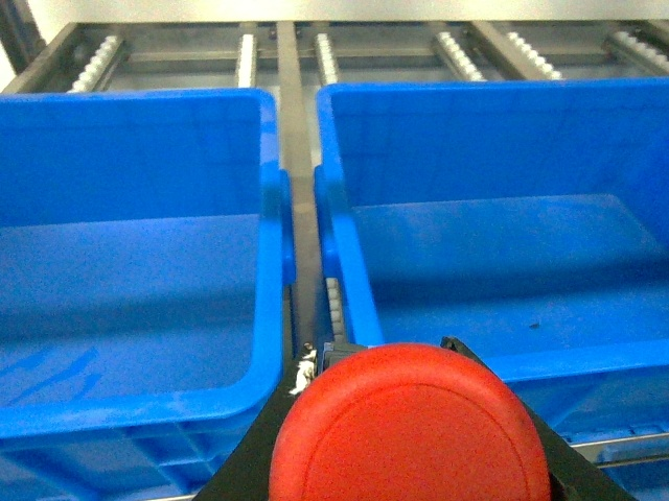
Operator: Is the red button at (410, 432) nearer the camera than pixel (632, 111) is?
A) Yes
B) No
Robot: A
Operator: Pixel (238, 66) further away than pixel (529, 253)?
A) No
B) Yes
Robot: B
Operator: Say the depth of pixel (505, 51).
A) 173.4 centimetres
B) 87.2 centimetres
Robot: B
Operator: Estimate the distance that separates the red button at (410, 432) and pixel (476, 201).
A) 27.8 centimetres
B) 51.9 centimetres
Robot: B
